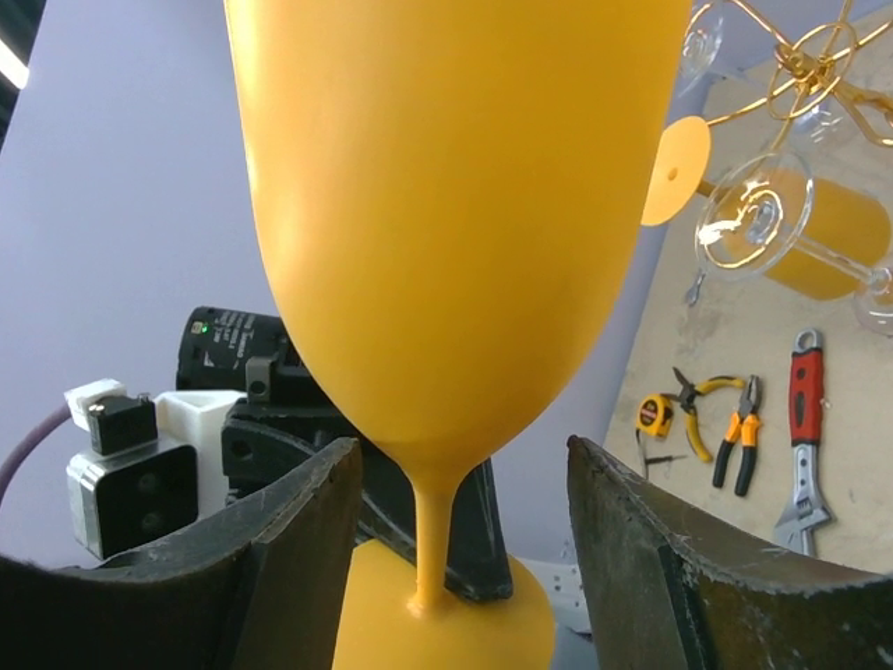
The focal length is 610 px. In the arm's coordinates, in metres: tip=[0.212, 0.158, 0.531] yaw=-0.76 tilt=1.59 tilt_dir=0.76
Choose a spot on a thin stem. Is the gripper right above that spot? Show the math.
Thin stem: at (431, 536)
Spot straight below the gripper: right of the image
Gap right in the image ≈ -0.025 m
Gap up in the image ≈ -0.010 m
Image right, in the arm's axes = (cos(yaw), sin(yaw)) = (cos(-0.76), sin(-0.76)) = (0.725, -0.689)
Image up, in the arm's axes = (-sin(yaw), cos(yaw)) = (0.689, 0.725)
Move = gap right * image right + gap up * image up = -0.025 * (0.725, -0.689) + (-0.010) * (0.689, 0.725) = (-0.025, 0.010) m
Goal = tip + move = (0.212, 0.158) + (-0.025, 0.010) = (0.187, 0.168) m
Length of the move = sqrt((-0.025)^2 + 0.010^2) = 0.027 m
Lined up (within 0.02 m)? 0.027 >= 0.02, so no
